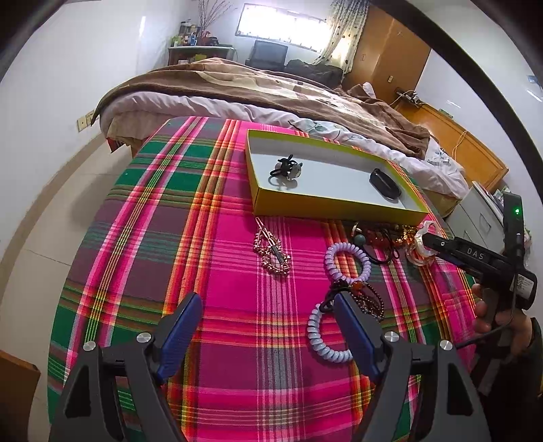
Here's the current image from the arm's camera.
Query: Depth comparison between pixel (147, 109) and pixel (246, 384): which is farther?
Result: It's pixel (147, 109).
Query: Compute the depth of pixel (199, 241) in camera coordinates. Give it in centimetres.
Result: 17.8 centimetres or so.
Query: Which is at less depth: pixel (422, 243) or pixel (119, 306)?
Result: It looks like pixel (119, 306) is nearer.
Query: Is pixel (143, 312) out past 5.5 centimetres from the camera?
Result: yes
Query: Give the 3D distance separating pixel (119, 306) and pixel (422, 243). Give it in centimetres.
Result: I'd say 31.9 centimetres.
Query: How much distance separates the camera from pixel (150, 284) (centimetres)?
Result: Close to 14.1 centimetres.
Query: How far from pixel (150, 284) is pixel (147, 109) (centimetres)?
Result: Approximately 66.5 centimetres.
